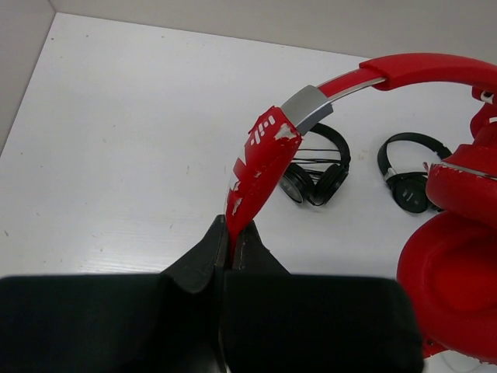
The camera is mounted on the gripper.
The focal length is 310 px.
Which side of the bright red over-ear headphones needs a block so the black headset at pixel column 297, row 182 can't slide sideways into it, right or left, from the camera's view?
Left.
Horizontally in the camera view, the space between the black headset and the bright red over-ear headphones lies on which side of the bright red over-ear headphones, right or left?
Left.
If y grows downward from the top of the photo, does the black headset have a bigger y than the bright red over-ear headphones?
No.
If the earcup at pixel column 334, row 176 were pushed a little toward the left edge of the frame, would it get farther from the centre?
No.
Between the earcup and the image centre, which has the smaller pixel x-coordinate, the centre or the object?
The centre.
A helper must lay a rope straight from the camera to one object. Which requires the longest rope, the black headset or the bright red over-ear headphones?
The black headset.
